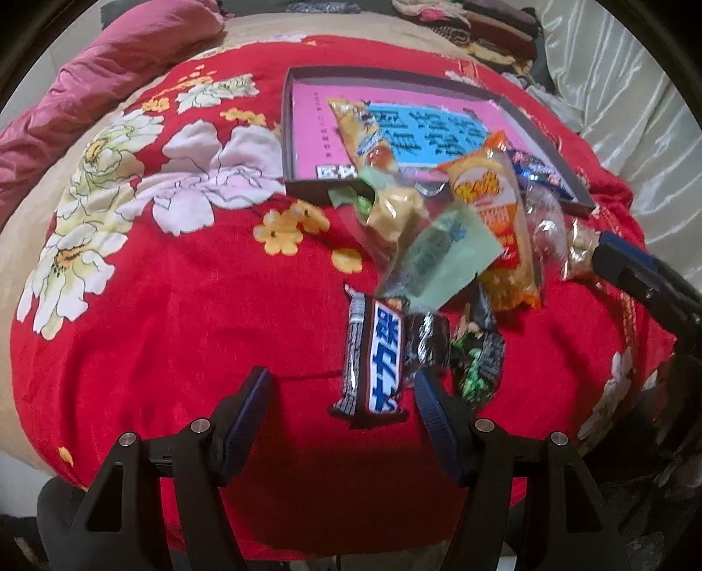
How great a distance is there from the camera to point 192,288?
0.131 meters

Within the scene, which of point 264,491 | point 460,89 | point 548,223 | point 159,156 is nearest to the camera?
point 264,491

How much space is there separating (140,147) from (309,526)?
0.310 metres

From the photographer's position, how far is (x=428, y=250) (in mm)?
139

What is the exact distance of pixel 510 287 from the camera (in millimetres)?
130

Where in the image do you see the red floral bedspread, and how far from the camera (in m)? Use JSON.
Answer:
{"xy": [176, 316], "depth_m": 0.129}

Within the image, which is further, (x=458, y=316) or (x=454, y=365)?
(x=458, y=316)

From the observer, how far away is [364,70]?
24.0 centimetres

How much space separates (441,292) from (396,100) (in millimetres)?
248

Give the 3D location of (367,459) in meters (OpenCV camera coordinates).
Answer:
(0.010, 0.077, 0.116)

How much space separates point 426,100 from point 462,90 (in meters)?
0.073

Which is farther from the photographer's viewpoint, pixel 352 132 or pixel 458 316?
pixel 352 132

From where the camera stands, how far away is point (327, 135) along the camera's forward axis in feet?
0.669

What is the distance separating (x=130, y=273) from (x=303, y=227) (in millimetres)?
121

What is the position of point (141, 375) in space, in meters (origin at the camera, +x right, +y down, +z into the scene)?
(-0.120, 0.044, 0.121)

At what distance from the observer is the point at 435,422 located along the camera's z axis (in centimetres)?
8.7

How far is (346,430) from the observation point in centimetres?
12.1

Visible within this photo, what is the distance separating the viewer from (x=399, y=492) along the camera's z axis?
11.1 cm
